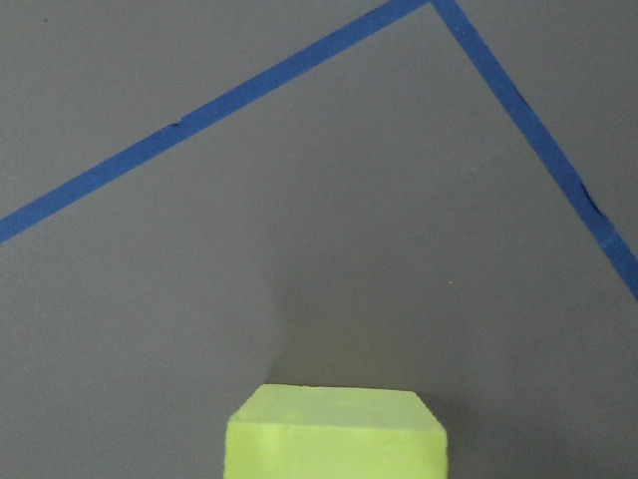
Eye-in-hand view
1. am i right that pixel (608, 151) is further from camera than pixel (247, 464)
Yes.
2. Depth of pixel (419, 276) from the viewer? Answer in a sentence.
Pixel (419, 276) sits about 19.7 centimeters away.
3. Pixel (419, 276) and pixel (274, 80): distance? Tell me briefly.
Looks like 11.0 centimeters.
4. Roughly how far is pixel (136, 122) from pixel (138, 199) in the actual scene? Tell me briefly.
Somewhere around 3.6 centimeters.
5. Could you estimate how far pixel (138, 199) is from the camera? Tell me briefly.
Maybe 20.8 centimeters.
